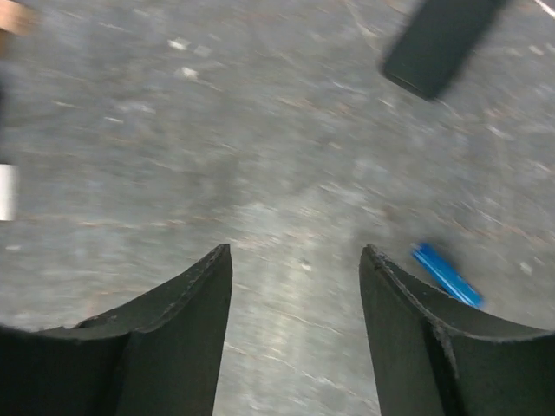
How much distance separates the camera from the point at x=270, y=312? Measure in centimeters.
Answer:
Depth: 23.6 cm.
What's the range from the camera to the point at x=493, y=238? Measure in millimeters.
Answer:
188 mm, roughly.
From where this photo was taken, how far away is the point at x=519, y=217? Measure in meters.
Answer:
Estimated at 0.183 m.
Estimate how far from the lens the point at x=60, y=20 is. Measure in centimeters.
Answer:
About 32.6 cm.
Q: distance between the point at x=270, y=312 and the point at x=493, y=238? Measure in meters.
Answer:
Close to 0.136 m.
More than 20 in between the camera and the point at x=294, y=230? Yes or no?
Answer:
No.
